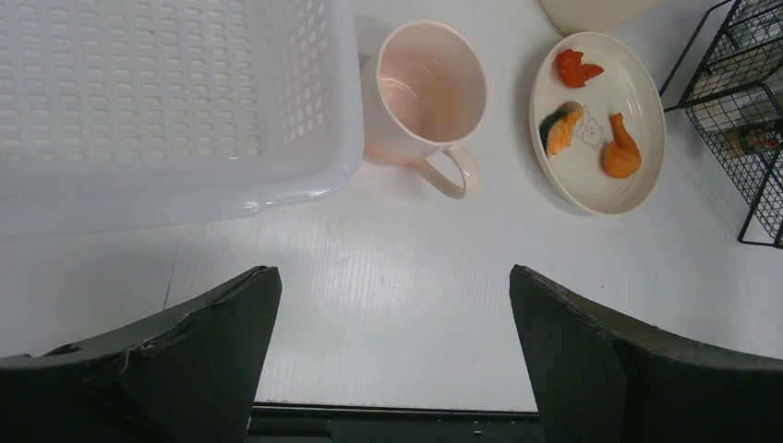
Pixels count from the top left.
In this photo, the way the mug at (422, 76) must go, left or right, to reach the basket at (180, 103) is left.
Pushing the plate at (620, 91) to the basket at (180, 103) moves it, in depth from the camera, closer
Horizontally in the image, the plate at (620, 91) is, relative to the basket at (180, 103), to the right.
